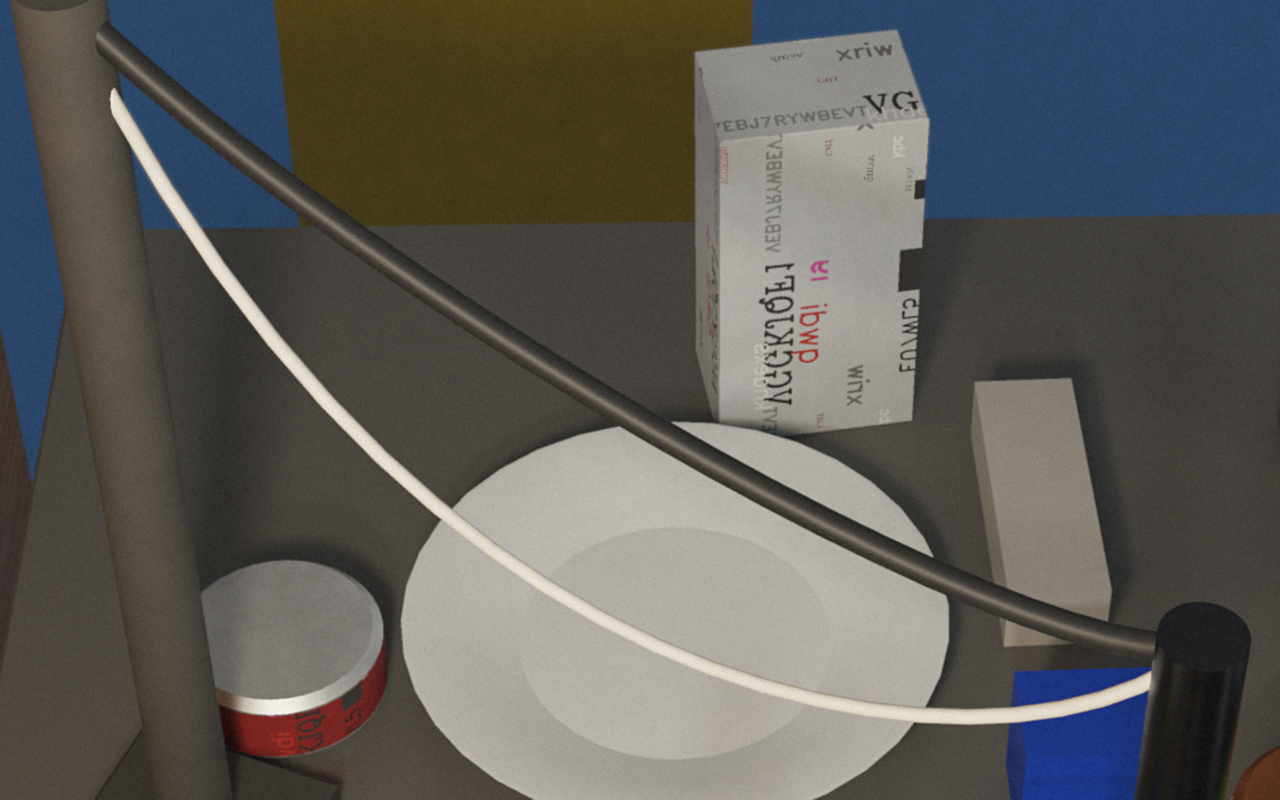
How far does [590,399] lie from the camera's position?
3.463ft

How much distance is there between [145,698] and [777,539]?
31.1cm

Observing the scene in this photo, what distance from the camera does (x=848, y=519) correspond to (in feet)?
3.459

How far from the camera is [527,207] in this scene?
2686 millimetres

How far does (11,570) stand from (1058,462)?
558 mm

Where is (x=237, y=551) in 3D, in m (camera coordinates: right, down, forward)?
(-0.174, 0.066, 1.440)

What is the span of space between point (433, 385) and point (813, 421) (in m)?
0.175

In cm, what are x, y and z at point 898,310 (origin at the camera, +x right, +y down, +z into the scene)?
(11.2, -3.9, 144.3)

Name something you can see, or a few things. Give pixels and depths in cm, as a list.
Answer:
- box [809, 232]: 140.4 cm
- plate [685, 589]: 141.5 cm

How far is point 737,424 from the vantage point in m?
1.476

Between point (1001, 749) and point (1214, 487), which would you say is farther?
point (1214, 487)

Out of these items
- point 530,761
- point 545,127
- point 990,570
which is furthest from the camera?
point 545,127

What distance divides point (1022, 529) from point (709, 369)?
0.171m

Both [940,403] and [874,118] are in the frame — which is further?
[940,403]

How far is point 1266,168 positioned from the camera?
120.77 inches

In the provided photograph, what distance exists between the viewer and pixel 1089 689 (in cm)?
130.2

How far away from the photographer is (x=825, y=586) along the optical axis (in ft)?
4.634

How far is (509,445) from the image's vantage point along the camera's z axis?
4.871 ft
